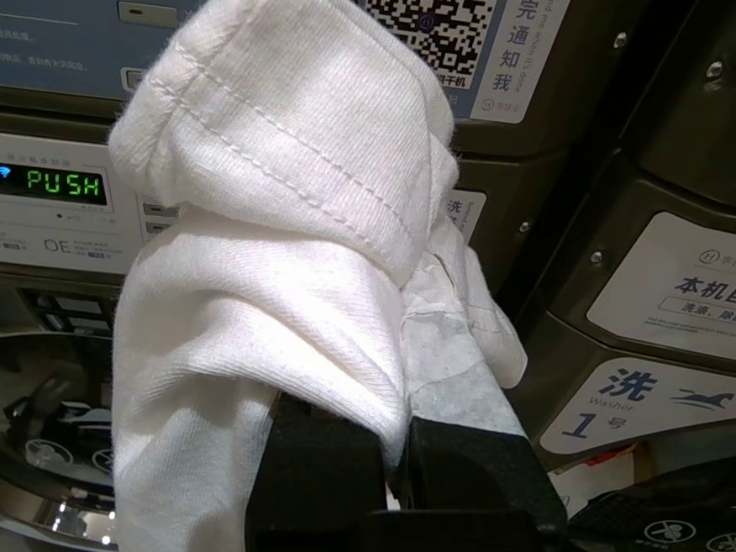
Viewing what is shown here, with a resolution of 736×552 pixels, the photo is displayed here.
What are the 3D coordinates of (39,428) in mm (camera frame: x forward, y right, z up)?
(547, -345, -161)

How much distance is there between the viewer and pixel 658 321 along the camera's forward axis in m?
0.40

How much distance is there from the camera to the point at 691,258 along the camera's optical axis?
0.36m

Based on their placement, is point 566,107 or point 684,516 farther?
point 684,516

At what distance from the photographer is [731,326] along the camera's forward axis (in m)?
0.40

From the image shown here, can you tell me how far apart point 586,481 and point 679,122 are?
385 mm

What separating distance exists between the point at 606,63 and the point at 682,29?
0.04 m

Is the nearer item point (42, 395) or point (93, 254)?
point (93, 254)

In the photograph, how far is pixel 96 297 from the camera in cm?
39.1

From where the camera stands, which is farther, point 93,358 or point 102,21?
point 93,358

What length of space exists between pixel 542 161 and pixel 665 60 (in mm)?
83

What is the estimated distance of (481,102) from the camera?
11.62 inches

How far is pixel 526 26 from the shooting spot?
26.8cm

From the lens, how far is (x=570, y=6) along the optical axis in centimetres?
26.3

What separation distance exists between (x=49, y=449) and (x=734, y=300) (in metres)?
0.64

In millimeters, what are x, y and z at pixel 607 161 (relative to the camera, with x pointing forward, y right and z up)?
(363, 153, 74)

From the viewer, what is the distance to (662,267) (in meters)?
0.37

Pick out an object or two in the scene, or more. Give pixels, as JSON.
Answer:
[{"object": "white ribbed cotton garment", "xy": [282, 244]}]
